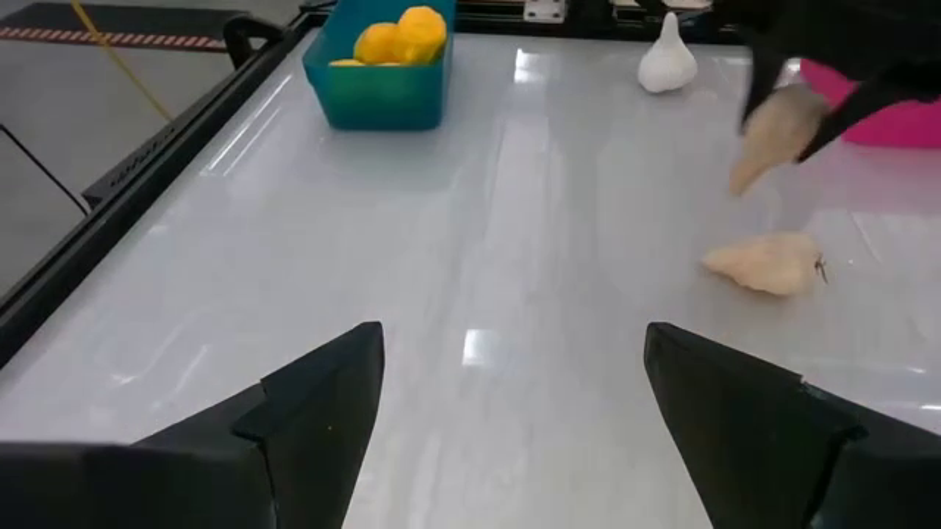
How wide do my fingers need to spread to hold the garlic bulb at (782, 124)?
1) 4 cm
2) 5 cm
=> 1
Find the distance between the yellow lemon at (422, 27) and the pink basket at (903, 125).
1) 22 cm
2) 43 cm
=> 2
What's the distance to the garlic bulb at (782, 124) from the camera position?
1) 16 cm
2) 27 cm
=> 2
